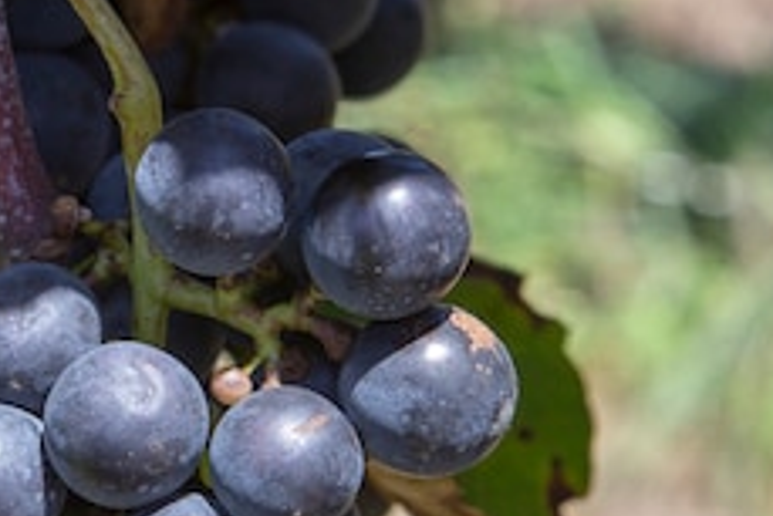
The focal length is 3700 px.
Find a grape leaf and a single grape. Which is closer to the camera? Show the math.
Grape leaf: at (514, 480), depth ≈ 44.7 cm
Single grape: at (430, 392), depth ≈ 34.2 cm
Comparison: 34.2 < 44.7
Closer: single grape
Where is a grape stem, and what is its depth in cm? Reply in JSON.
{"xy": [123, 86], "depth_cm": 35.2}
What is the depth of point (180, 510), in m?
0.345
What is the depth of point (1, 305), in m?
0.353
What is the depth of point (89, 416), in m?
0.339
